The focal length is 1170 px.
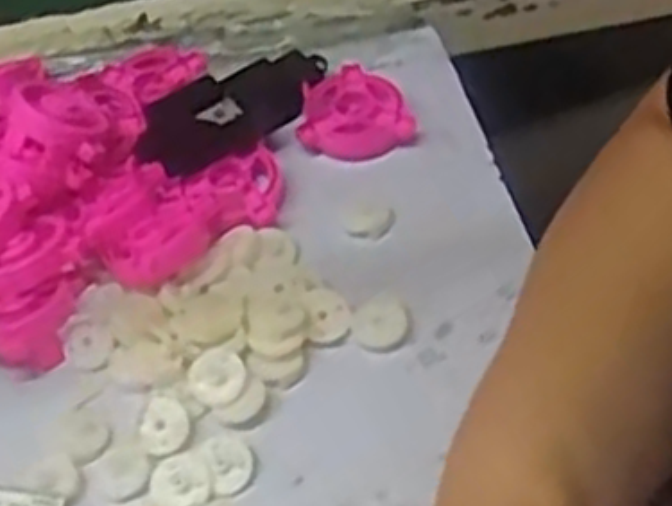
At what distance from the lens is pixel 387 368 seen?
1.585 ft

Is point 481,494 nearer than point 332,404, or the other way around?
point 481,494

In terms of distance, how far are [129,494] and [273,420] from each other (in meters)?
0.063

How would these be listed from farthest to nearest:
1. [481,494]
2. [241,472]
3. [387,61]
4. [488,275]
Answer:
[387,61] → [488,275] → [241,472] → [481,494]

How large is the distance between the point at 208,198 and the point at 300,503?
15.3 centimetres

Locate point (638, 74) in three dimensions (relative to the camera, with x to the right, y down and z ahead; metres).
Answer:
(0.231, -0.137, 0.913)

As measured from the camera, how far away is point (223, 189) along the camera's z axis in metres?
0.545

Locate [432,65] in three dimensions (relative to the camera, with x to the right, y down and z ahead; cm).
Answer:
(5.0, -9.6, 60.3)

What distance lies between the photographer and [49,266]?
494 millimetres

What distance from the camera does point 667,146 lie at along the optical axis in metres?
0.417

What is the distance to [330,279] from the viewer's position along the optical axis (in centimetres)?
51.2

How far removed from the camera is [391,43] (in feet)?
2.004

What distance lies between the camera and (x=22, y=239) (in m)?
0.503

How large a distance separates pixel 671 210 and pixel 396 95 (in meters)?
0.206

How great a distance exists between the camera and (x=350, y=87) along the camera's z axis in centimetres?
57.4

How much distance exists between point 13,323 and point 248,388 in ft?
0.335

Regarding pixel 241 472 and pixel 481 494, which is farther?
pixel 241 472

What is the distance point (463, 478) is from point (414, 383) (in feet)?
0.559

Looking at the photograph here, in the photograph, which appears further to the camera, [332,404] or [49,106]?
[49,106]

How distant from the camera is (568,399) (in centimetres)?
33.0

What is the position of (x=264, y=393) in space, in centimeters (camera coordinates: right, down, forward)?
(-2.9, 5.6, 47.3)

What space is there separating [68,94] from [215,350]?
0.157 m

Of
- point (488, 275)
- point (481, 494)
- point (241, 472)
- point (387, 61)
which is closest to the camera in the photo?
point (481, 494)
